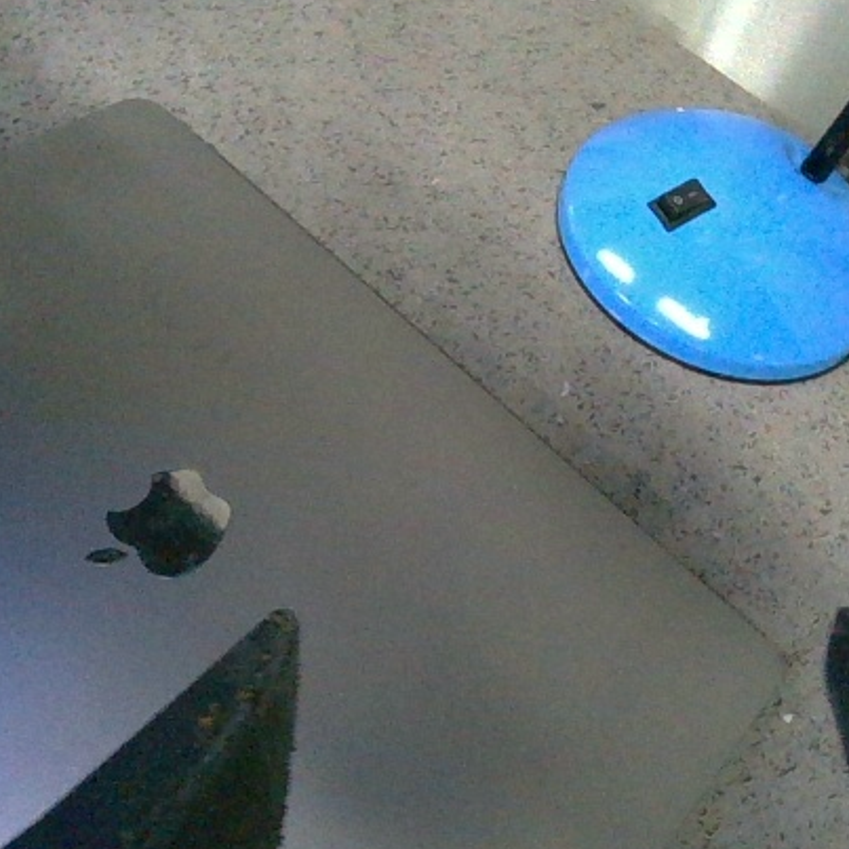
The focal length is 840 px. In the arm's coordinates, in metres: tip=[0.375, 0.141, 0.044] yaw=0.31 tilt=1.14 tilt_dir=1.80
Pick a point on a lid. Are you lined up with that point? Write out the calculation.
Lid: pixel (127, 521)
Going straight down, the gripper lands at: (420, 838)
Gap right in the image: about -0.086 m
Gap up in the image: about 0.077 m
Image right, in the arm's axes = (cos(yaw), sin(yaw)) = (cos(0.31), sin(0.31)) = (0.952, 0.305)
Image up, in the arm's axes = (-sin(yaw), cos(yaw)) = (-0.305, 0.952)
Move = gap right * image right + gap up * image up = -0.086 * (0.952, 0.305) + 0.077 * (-0.305, 0.952) = (-0.105, 0.047) m
New position = tip + move = (0.375, 0.141) + (-0.105, 0.047) = (0.270, 0.188) m
Distance to move = sqrt((-0.105)^2 + 0.047^2) = 0.115 m
Lined up (within 0.02 m)? 0.115 >= 0.02, so no
